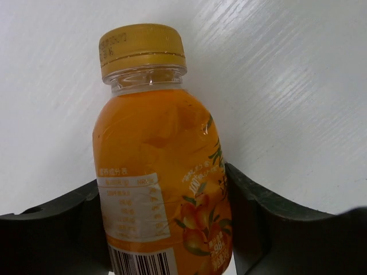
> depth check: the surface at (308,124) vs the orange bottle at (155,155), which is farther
the surface at (308,124)
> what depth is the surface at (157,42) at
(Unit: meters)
0.088 meters
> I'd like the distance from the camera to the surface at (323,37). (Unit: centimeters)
11.9 centimeters
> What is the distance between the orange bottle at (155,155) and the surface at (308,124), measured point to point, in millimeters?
103 millimeters
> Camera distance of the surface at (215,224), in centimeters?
8.9 centimeters
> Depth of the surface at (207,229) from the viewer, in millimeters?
87 millimeters
